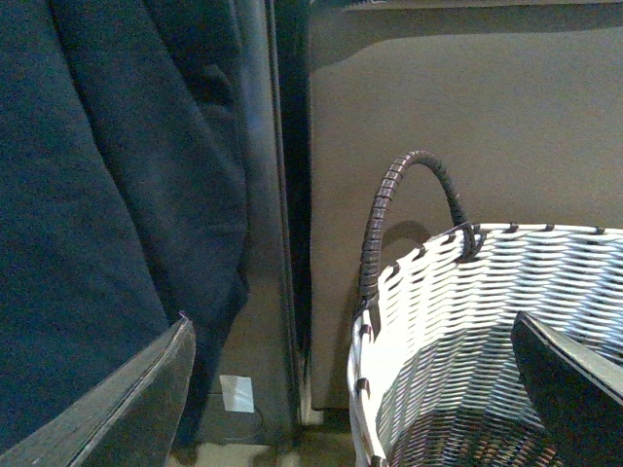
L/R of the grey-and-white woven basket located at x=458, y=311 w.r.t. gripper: right
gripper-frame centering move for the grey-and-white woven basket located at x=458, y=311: 5.1 inches to the right, 6.8 inches down
